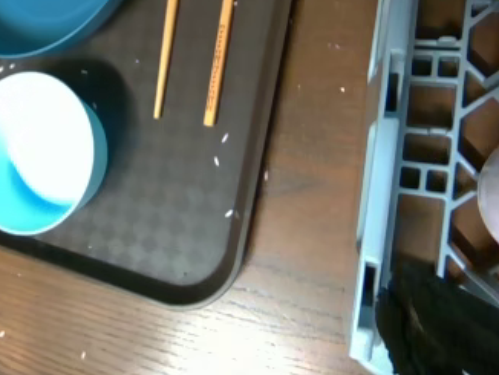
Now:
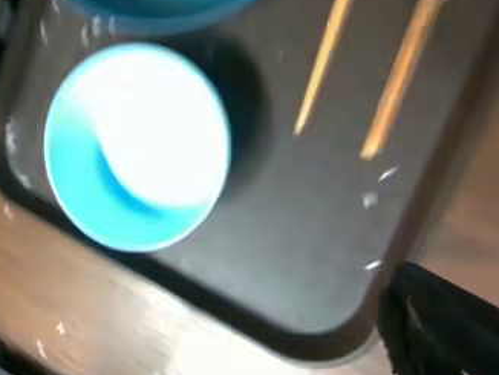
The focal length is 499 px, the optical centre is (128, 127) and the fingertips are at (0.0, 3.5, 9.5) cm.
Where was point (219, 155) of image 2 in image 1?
[95, 148]
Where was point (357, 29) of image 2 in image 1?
[183, 32]
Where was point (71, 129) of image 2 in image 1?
out of view
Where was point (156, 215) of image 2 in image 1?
[60, 209]
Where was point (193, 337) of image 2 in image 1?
[107, 313]
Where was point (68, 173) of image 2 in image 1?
out of view
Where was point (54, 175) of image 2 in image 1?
out of view
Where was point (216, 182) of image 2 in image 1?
[97, 171]
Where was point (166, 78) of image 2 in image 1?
[44, 96]
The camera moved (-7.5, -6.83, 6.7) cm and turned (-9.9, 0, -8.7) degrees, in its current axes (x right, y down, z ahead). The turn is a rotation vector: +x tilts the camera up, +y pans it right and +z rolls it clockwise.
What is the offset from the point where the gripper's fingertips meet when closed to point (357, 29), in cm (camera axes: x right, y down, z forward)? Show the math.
Match in image 1: (183, 32)
Lens distortion: small
Corrected for the turn = (183, 32) rotated by (9.9, 0, 8.7) degrees = (207, -51)
Disparity in x = 207 − 357 = -150 px
Pixels from centre = 207 − 128 = 79 px
Depth = (focal length × move right − pixels from centre × move ahead) / disparity = (499 × (-7.5) − 79 × 6.7) / (-150) = (-3742.5 − 529.3) / (-150) = -4271.8 / (-150) = 28.5 cm
Right of the camera = (x − centre x) × depth / focal length = (357 − 128) × 28.5 / 499 = 13.1 cm
Down from the camera = (y − centre y) × depth / focal length = (29 − 127) × 28.5 / 499 = -5.6 cm
From the fingertips = (right, down, depth) − fingertips = (13.1, -5.6, 28.5) − (0.0, 3.5, 9.5) = (13.1, -9.1, 19.0) cm
Is that point where the fingertips would close? no
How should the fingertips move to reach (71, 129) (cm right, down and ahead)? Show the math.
Match in image 1: out of view, so can't triangulate
Depth ≈ 32.9 cm
Right of the camera = (x − centre x) × depth / focal length = (71 − 128) × 32.9 / 499 = -3.8 cm
Down from the camera = (y − centre y) × depth / focal length = (129 − 127) × 32.9 / 499 = 0.1 cm
From the fingertips = (right, down, depth) − fingertips = (-3.8, 0.1, 32.9) − (0.0, 3.5, 9.5) = (-3.8, -3.4, 23.4) cm
Is that point where the fingertips would close? no
